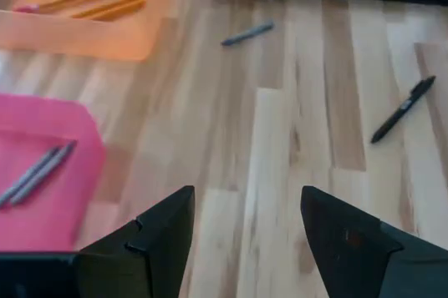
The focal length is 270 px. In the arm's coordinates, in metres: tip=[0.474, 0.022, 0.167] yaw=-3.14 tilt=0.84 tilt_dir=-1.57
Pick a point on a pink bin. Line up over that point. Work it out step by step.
Pink bin: pixel (9, 154)
Spot straight below the gripper: (239, 256)
Gap right in the picture ≈ -0.263 m
Gap up in the picture ≈ 0.106 m
Picture right, in the arm's axes = (cos(yaw), sin(yaw)) = (cos(-3.14), sin(-3.14)) = (-1.000, -0.002)
Picture up, in the arm's axes = (-sin(yaw), cos(yaw)) = (0.002, -1.000)
Move = gap right × picture right + gap up × picture up = -0.263 × (-1.000, -0.002) + 0.106 × (0.002, -1.000) = (0.263, -0.105) m
Target = tip + move = (0.474, 0.022) + (0.263, -0.105) = (0.737, -0.083) m
Distance to move = √(0.263² + (-0.105)²) = 0.283 m
Already lined up (within 0.02 m)? 0.283 ≥ 0.02, so no
